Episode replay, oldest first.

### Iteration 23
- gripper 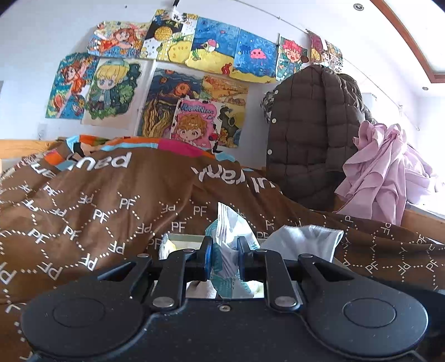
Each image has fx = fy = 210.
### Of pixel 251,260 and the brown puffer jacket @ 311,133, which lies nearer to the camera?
Pixel 251,260, I think.

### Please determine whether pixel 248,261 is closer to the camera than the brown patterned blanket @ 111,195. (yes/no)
Yes

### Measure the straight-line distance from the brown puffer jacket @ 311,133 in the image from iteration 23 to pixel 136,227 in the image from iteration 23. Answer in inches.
Just about 27.3 inches.


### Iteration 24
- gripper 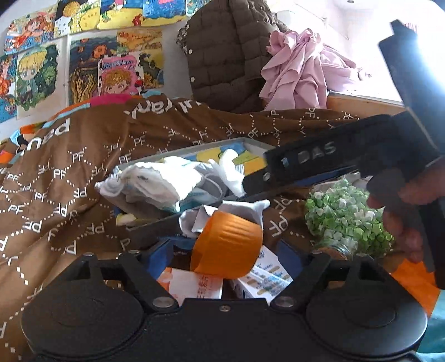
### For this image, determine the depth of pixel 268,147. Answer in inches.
Pixel 268,147 sits about 19.8 inches away.

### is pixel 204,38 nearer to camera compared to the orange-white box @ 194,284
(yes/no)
No


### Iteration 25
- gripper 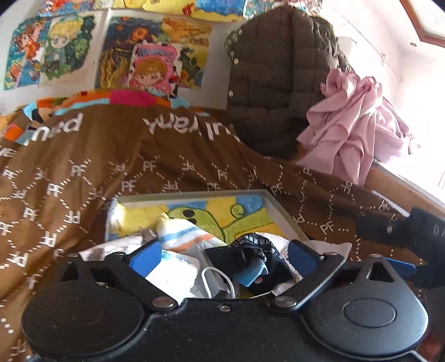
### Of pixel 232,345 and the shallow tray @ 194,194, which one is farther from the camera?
The more distant is the shallow tray @ 194,194.

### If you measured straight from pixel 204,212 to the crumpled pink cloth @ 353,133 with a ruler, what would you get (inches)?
Somewhere around 17.0 inches.

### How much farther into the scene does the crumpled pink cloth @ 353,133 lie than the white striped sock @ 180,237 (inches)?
About 5.4 inches.

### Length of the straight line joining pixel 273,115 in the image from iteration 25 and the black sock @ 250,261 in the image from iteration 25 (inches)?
My estimate is 22.1 inches.

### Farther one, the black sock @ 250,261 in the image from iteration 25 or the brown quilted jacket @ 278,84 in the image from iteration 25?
That's the brown quilted jacket.

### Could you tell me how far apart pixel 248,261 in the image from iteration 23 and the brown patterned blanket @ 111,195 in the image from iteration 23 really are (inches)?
Just about 16.1 inches.

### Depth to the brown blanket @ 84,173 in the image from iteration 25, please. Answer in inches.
About 15.0 inches from the camera.

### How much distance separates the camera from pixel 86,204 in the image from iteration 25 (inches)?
14.2 inches.

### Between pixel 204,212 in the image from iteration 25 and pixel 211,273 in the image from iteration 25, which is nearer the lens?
Pixel 211,273 in the image from iteration 25 is closest.

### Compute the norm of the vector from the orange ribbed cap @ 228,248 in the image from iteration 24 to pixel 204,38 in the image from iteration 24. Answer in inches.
Looks like 36.4 inches.

